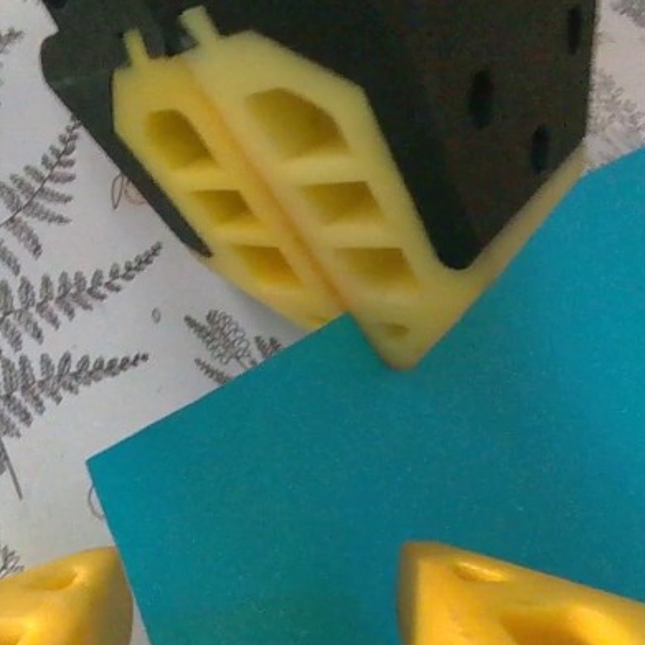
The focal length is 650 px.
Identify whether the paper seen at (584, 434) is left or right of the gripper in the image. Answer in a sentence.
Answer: In the photo, the paper seen at (584, 434) is found to the right of the gripper.
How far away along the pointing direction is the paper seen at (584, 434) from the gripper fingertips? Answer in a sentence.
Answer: The approach-axis offset between the TCP and the paper seen at (584, 434) is 4.1 centimetres.
